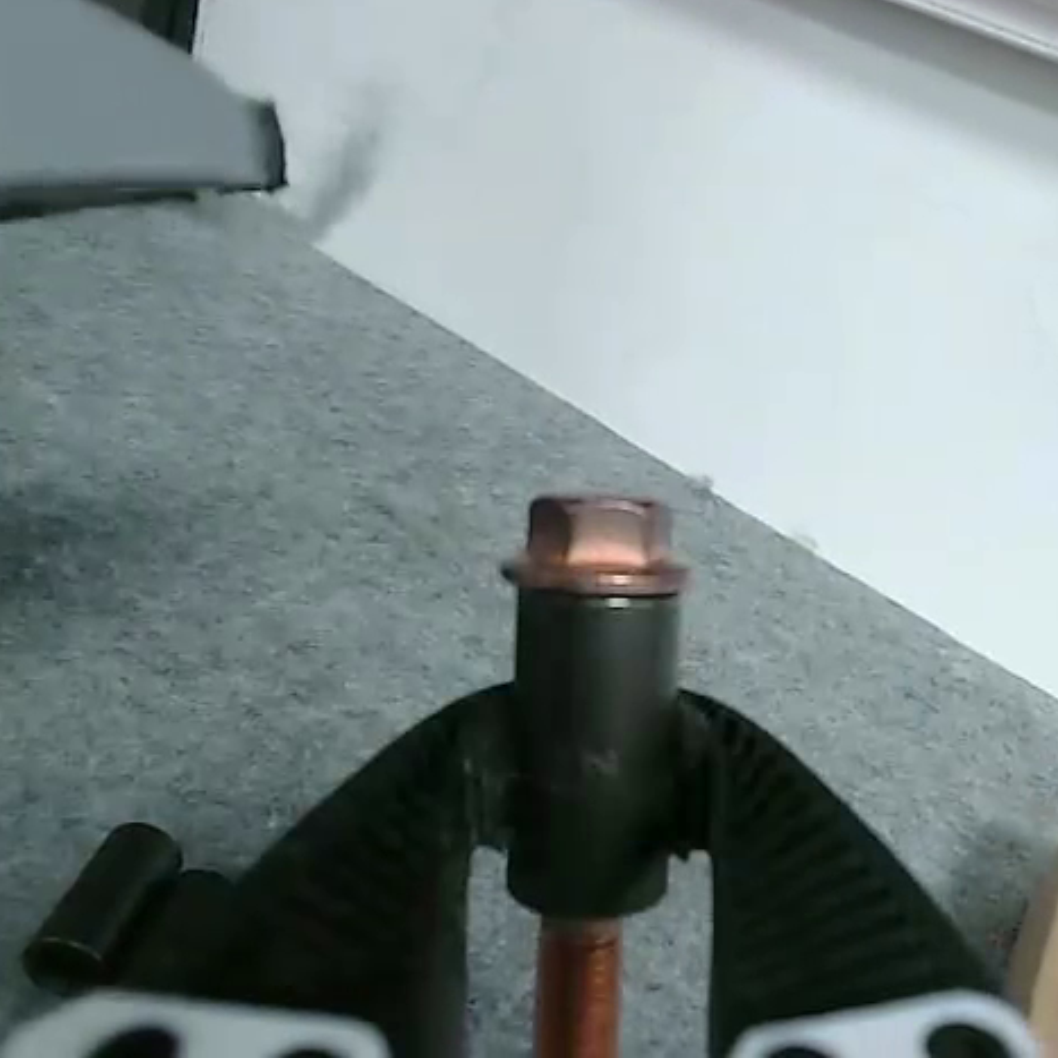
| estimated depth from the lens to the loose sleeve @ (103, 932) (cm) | 22 |
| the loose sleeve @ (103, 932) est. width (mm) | 17 |
